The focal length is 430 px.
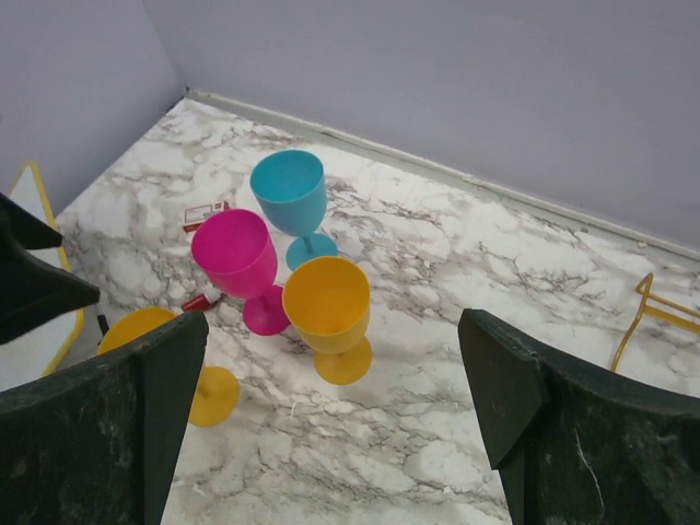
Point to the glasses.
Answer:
(326, 301)

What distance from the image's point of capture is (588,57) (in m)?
0.462

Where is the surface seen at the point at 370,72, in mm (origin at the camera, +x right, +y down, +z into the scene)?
(27, -281, 629)

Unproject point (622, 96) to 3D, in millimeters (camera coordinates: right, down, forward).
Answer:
(303, -187, 476)

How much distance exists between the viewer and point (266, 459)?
0.486 m

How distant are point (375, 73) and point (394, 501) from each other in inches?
21.93

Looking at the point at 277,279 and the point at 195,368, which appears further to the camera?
the point at 277,279

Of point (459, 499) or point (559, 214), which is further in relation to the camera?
point (559, 214)

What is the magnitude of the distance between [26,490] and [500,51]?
572 millimetres

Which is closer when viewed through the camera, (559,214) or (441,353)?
(441,353)

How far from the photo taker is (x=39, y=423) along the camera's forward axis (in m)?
0.068

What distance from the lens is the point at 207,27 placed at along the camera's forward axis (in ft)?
2.383

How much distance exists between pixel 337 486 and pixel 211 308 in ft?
0.932

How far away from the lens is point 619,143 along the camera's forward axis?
20.52 inches

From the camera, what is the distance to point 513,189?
656mm

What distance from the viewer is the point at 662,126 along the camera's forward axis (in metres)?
0.478

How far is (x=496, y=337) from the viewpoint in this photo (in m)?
0.115

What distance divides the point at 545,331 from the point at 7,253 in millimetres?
533
